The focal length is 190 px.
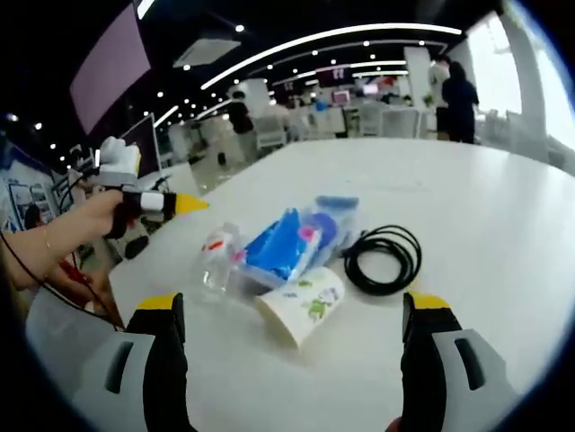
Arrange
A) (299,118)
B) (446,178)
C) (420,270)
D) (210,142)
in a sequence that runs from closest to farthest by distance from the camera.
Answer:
1. (420,270)
2. (446,178)
3. (299,118)
4. (210,142)

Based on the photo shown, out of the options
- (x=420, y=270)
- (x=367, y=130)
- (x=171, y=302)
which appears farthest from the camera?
(x=367, y=130)

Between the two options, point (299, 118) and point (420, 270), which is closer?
point (420, 270)

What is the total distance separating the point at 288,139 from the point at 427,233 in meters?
2.928

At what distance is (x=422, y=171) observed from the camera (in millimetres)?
451

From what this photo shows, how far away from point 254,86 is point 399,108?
4.815 m

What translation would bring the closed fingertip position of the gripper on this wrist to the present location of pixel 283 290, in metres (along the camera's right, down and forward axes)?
(-0.019, 0.020, 0.047)

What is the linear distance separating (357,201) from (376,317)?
0.223 meters

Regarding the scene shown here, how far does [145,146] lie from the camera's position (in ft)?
1.694

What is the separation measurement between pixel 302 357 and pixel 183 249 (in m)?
0.351

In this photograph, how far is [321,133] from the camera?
4134mm

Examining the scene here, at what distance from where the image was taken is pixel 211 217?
0.494m

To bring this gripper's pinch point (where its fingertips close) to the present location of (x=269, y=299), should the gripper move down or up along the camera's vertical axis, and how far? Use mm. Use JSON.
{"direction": "down", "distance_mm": 24}

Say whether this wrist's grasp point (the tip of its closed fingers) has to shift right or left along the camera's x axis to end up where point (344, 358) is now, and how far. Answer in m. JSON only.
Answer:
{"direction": "right", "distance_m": 0.043}

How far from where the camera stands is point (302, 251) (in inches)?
10.54

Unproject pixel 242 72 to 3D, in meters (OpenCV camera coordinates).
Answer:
(-1.374, -3.930, 4.176)

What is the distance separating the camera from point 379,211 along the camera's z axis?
1.129 ft

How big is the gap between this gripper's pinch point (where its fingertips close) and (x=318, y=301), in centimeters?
5.1

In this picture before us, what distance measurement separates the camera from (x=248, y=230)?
396 mm

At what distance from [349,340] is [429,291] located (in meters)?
0.118

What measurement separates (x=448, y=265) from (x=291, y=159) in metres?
0.718

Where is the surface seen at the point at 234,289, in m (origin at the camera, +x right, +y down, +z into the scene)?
(-0.085, 0.116, 0.263)

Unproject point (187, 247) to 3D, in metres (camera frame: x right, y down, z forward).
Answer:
(-0.239, 0.081, 0.388)

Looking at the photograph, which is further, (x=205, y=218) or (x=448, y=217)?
(x=205, y=218)

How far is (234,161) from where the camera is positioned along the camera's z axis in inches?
175.52

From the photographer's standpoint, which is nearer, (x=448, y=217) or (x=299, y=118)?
(x=448, y=217)

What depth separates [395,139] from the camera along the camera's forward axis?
0.813 metres
